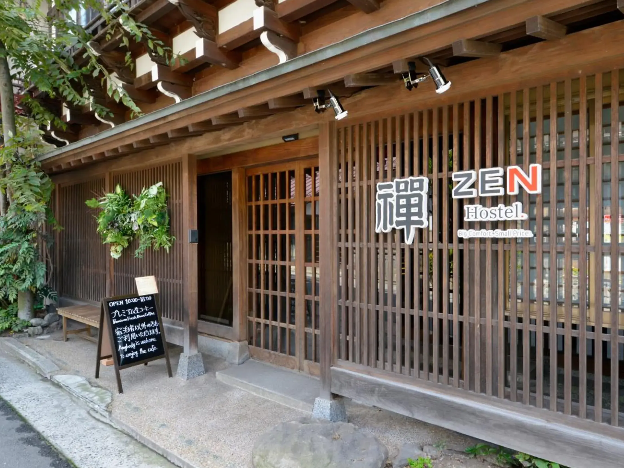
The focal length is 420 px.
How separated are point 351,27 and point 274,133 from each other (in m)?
1.37

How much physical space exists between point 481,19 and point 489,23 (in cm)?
6

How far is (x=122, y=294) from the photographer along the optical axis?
7.85m

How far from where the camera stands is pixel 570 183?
2716 millimetres

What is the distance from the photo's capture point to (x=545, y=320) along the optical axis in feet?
9.92

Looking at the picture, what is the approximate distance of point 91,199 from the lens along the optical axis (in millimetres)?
8520

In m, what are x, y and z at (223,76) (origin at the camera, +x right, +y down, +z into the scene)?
(-1.10, -1.99, 5.40)

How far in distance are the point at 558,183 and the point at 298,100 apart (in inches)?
99.3

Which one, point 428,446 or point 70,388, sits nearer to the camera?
point 428,446

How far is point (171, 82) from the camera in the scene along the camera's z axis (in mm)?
5675

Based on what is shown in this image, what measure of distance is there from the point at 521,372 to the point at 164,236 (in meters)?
4.99

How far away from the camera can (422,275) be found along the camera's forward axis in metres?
3.81

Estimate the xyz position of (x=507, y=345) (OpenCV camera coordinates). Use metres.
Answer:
(2.05, 1.16, 4.31)

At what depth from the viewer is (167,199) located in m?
6.50

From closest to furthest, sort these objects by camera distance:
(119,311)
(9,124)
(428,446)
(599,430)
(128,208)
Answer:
(599,430)
(428,446)
(119,311)
(128,208)
(9,124)

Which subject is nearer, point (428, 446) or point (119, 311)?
point (428, 446)

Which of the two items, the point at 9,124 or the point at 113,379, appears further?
the point at 9,124

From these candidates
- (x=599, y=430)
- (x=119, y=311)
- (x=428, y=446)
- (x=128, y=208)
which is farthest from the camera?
(x=128, y=208)

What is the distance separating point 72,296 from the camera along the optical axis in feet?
31.3

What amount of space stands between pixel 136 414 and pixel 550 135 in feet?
16.0

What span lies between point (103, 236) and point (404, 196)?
6068 millimetres

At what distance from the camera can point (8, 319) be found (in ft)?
28.7

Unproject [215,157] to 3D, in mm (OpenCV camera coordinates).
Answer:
(-1492, -1208, 6737)
